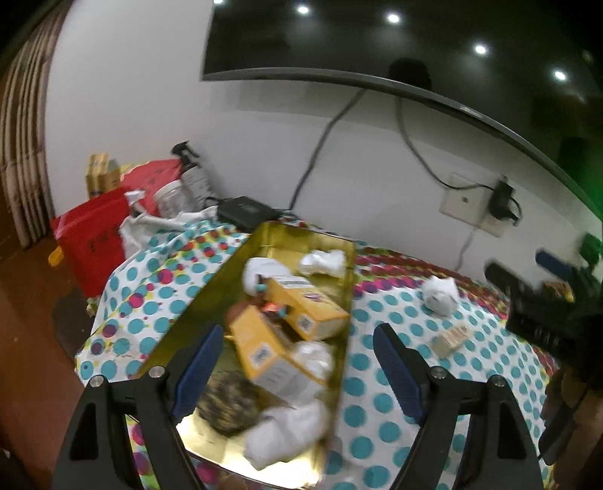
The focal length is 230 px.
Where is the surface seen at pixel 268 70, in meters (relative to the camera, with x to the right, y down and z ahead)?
(-0.048, -0.311, 0.283)

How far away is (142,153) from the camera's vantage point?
0.561 m

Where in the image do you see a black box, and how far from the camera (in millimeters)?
(247,211), 463 millimeters

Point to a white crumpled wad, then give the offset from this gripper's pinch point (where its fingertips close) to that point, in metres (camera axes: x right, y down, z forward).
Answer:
(439, 294), offset (0.212, 0.016, 0.165)

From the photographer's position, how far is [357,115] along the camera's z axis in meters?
0.363

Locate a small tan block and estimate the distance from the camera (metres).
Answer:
[450,339], 0.238 metres

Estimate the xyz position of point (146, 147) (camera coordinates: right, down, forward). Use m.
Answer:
(-0.469, -0.351, 0.545)

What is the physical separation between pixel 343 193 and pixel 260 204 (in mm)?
183

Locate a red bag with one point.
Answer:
(94,234)

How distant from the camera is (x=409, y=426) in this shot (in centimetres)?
17.0

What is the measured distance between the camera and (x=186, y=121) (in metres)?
0.471

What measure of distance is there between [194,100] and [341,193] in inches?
17.17

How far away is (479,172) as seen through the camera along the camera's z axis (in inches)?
12.69

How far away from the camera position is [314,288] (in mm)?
279

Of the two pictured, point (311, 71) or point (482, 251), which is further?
point (482, 251)

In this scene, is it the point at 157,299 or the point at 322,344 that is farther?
the point at 157,299

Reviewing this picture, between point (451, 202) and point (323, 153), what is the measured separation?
0.907 ft

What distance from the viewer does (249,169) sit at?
494mm

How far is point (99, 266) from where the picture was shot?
29.5 centimetres

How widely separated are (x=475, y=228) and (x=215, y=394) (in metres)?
0.521

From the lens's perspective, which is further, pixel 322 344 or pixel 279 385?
pixel 322 344

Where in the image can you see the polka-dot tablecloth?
(381, 377)

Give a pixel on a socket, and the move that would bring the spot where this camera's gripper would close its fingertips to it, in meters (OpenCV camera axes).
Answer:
(471,202), offset (0.347, -0.150, 0.224)
